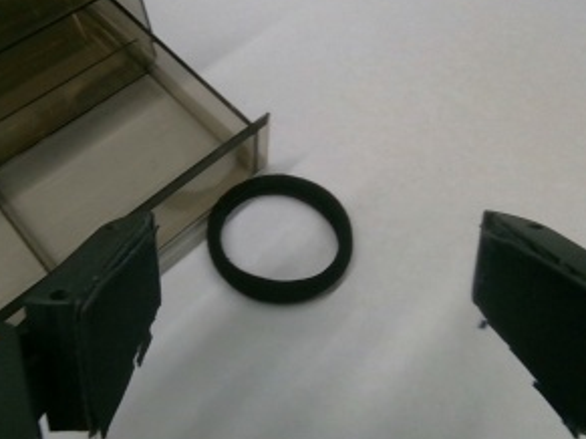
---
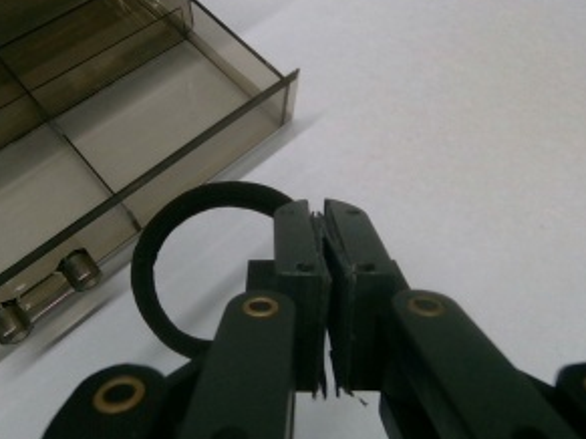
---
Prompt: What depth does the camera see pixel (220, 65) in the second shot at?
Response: Estimated at 19.0 centimetres.

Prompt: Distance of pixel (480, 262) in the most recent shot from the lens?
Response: 16.7 centimetres, roughly.

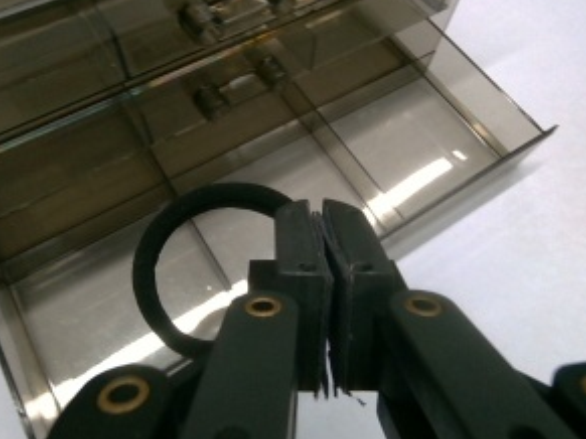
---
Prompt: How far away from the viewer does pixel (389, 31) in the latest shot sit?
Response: About 19.0 centimetres from the camera.

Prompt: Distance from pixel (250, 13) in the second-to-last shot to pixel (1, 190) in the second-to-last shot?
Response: It's about 14.0 centimetres.

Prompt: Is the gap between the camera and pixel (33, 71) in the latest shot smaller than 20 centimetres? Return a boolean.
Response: True

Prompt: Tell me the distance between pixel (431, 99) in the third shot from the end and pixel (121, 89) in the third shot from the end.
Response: Looks like 12.6 centimetres.

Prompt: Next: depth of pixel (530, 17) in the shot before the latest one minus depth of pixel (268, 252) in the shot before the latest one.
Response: About 6.6 centimetres further away.

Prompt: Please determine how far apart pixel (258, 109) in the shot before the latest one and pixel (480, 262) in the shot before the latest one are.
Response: About 10.0 centimetres apart.

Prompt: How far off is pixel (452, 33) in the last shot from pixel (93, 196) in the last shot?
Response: Close to 21.5 centimetres.

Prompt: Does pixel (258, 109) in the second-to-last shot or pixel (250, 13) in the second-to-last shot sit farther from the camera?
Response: Probably pixel (250, 13) in the second-to-last shot.

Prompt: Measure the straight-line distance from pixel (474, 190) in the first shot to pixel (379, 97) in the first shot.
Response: Somewhere around 5.3 centimetres.

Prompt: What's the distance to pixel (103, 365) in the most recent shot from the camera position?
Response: 15.8 centimetres, roughly.

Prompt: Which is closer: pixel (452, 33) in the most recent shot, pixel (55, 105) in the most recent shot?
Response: Closer: pixel (55, 105) in the most recent shot

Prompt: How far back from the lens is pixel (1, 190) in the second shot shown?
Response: About 16.1 centimetres.

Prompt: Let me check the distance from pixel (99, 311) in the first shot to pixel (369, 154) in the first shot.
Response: They're about 12.5 centimetres apart.

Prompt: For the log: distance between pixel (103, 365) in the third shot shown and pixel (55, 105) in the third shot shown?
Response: My estimate is 9.5 centimetres.

